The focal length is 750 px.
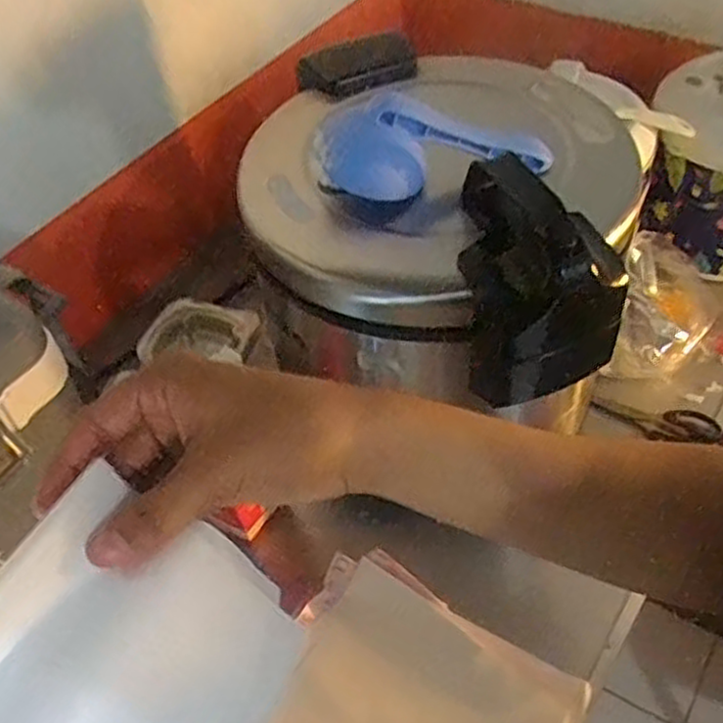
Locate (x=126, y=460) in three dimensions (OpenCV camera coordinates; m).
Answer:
(-0.109, 0.048, 0.351)

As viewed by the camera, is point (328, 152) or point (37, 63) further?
point (37, 63)

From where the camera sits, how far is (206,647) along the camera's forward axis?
319 mm

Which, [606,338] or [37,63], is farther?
[37,63]

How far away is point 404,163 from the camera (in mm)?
650

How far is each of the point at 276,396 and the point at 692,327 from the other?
683 millimetres

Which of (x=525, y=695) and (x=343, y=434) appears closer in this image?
(x=343, y=434)

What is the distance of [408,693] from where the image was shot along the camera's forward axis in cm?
70.2

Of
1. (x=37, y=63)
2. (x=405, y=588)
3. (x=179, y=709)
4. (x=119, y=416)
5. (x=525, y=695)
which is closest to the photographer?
(x=179, y=709)

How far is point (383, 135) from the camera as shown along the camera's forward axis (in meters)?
0.643

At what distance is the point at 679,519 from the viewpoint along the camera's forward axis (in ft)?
1.238

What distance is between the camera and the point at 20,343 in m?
0.553

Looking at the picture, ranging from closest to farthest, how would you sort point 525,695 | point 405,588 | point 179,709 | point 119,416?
point 179,709, point 119,416, point 525,695, point 405,588

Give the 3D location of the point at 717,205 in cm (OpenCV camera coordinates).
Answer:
(44.6, -19.0, 94.0)

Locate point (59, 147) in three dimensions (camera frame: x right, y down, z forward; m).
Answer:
(-0.351, -0.244, 0.928)

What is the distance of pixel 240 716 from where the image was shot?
0.320 meters

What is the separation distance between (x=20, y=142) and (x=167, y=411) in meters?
0.681

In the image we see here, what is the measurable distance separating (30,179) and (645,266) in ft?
2.448

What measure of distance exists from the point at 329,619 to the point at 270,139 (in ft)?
1.549

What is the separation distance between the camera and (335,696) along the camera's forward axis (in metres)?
0.704

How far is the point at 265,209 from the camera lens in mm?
679

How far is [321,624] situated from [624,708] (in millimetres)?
925

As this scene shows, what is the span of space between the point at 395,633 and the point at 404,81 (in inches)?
21.84
